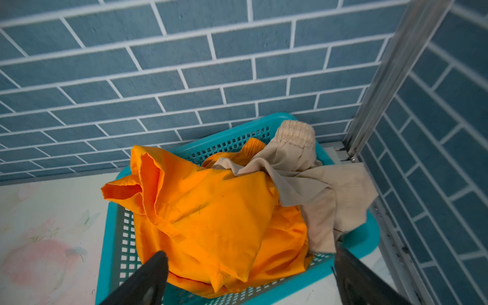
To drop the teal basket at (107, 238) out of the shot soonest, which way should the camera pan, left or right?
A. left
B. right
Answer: B.
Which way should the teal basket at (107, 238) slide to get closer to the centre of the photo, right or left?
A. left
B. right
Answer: B.
